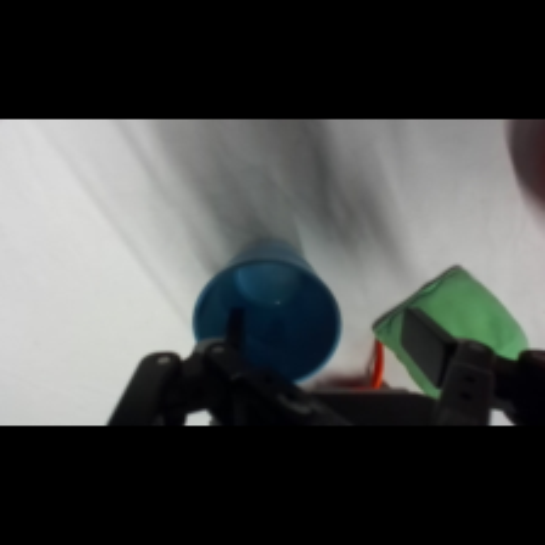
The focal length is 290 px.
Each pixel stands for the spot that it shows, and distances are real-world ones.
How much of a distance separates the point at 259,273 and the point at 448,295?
0.456ft

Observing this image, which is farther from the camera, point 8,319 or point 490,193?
point 8,319

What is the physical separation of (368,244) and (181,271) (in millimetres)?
143

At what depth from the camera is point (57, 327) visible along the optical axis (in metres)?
0.254

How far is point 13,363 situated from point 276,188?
11.30 inches

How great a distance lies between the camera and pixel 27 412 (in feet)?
0.956

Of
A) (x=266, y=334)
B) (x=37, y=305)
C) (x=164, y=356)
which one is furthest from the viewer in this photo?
(x=37, y=305)

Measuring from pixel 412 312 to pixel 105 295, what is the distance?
0.743 feet

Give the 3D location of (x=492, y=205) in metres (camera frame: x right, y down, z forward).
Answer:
(0.150, -0.048, 0.201)

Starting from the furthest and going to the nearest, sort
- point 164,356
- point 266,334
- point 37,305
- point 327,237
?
point 37,305, point 327,237, point 266,334, point 164,356

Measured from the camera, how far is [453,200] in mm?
201

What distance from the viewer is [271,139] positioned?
19.2 cm

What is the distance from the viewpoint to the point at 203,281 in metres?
0.231

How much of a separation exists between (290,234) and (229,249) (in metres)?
0.047

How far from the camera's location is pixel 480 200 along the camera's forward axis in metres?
0.201

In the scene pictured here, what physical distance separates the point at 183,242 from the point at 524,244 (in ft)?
0.809

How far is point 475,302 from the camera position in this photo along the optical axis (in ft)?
0.675

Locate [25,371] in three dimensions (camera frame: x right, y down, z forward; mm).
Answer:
(-230, 88, 272)

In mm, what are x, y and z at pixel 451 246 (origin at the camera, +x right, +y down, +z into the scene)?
(129, -21, 213)

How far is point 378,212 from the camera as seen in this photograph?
0.677ft

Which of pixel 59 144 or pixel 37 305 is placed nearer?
pixel 59 144

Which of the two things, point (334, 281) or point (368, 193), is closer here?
point (368, 193)

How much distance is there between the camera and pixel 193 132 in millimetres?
192
